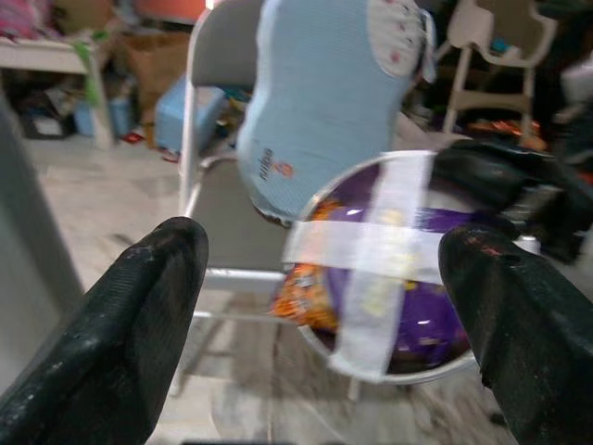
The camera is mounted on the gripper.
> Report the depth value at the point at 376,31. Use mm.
664 mm.
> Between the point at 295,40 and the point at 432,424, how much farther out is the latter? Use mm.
249 mm.
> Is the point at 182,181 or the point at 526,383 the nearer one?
The point at 526,383.
